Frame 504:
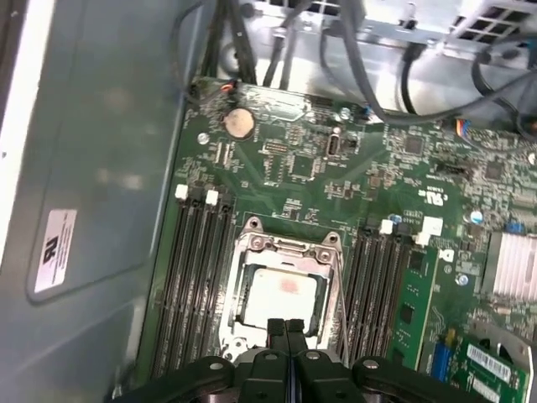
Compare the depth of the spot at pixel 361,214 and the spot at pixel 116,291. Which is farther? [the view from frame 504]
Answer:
The spot at pixel 361,214
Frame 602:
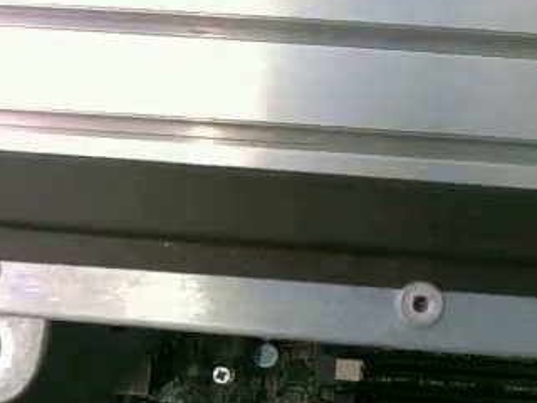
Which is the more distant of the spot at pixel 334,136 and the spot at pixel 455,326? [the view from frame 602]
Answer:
The spot at pixel 334,136
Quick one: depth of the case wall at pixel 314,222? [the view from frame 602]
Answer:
7.3 cm
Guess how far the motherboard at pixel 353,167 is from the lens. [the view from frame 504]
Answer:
23.2 cm
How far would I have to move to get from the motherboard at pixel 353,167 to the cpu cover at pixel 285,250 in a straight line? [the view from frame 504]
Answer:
7.4 cm
